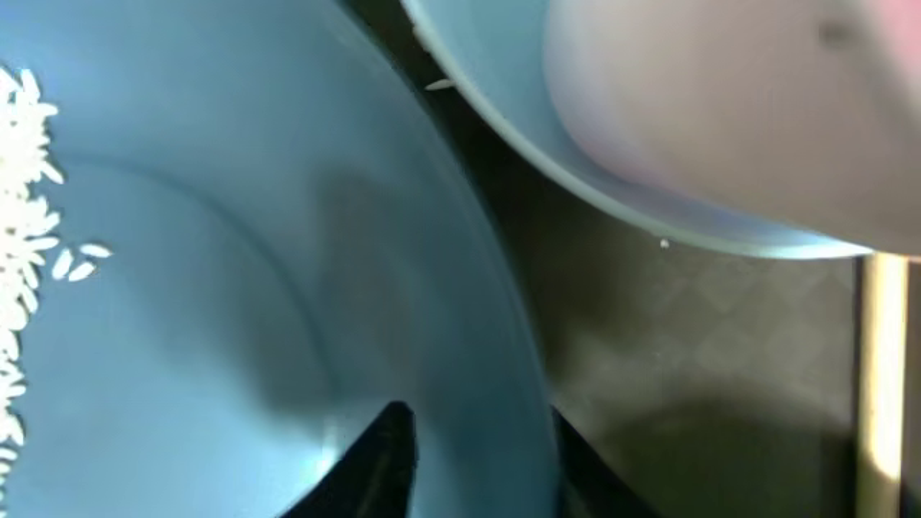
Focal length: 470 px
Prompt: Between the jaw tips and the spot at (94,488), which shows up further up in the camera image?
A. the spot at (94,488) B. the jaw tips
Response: B

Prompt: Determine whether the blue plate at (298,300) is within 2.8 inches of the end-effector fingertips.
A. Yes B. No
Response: A

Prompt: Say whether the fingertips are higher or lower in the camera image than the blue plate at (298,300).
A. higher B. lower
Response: B

